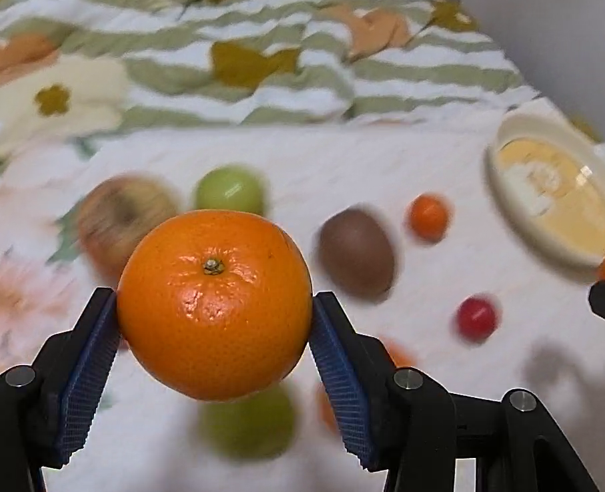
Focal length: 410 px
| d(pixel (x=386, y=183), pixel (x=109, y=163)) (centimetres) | 24.4 |
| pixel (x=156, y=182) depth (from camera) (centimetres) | 24.9 |
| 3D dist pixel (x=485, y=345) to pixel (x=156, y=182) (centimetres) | 25.9 |
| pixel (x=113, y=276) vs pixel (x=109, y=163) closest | pixel (x=113, y=276) |
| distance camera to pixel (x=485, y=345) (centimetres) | 27.7 |
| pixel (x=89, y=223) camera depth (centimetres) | 22.2 |
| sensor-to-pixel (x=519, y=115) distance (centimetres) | 39.7 |
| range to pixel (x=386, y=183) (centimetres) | 35.4 |
